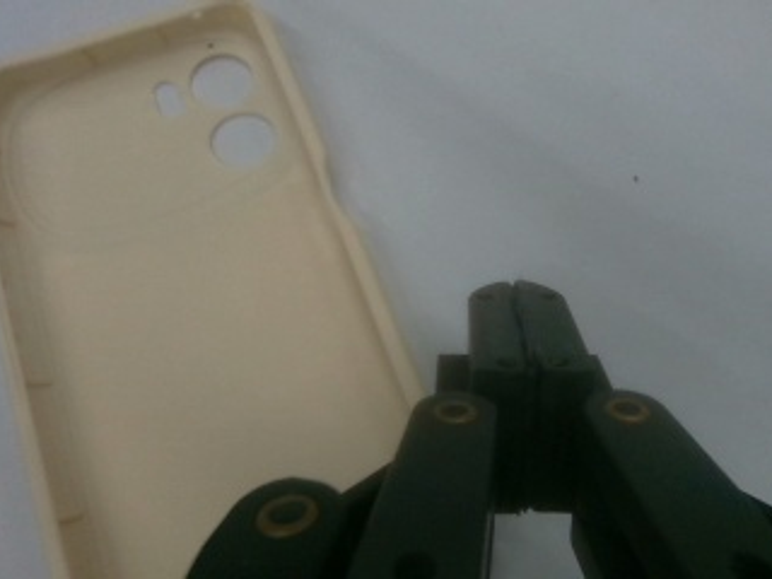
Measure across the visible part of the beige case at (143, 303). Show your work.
Actual size ≈ 8.9 cm
Endpoints: (5, 343), (358, 243)
Apparent size = √((358 - 5)² + (343 - 243)²) = 367 px
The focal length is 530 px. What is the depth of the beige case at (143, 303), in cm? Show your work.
Depth = focal length · actual size / apparent size = 530 · 8.9 / 367 = 12.9 cm
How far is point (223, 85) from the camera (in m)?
0.151
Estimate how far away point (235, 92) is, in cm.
15.0
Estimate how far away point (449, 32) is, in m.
0.160
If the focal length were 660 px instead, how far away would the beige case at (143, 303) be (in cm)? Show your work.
Depth = focal length · actual size / apparent size = 660 · 8.9 / 367 = 16.0 cm
